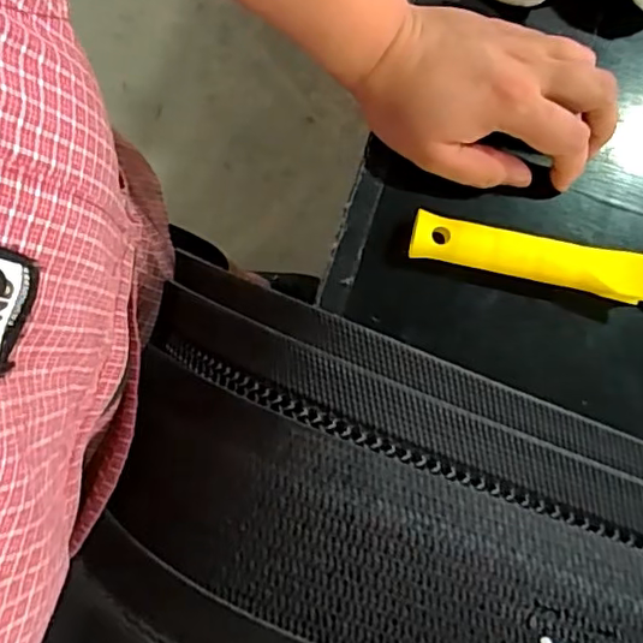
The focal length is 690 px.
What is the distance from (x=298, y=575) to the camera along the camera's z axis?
362 mm

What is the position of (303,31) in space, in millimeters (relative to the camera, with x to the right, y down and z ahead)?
(-9, -151, 341)

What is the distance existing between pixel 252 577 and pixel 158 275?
21.1cm

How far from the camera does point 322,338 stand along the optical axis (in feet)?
1.252

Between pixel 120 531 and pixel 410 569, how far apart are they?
15.7cm

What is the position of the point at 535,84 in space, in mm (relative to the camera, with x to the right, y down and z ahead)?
(110, -122, 343)

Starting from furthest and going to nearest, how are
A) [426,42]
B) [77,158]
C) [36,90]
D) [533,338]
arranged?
1. [533,338]
2. [426,42]
3. [77,158]
4. [36,90]

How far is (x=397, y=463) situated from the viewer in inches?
14.44

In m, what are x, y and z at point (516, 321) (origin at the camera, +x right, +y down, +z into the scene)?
(0.109, -0.002, 0.395)

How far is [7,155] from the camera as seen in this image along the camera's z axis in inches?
7.75

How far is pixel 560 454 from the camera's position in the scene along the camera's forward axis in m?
0.369

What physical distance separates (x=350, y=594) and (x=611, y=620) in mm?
128

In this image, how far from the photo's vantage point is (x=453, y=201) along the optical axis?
396 mm

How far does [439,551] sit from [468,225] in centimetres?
16.7

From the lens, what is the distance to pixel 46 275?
0.225 meters

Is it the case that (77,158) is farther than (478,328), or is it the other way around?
(478,328)

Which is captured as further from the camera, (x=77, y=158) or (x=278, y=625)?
(x=278, y=625)

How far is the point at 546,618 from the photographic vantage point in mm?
365

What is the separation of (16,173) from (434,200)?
0.826 feet

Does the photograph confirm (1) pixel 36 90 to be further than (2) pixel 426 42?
No

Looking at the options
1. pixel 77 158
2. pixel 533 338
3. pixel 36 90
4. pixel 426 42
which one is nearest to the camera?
pixel 36 90

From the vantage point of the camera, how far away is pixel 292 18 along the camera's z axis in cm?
33.3

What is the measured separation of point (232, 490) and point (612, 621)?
19.7cm
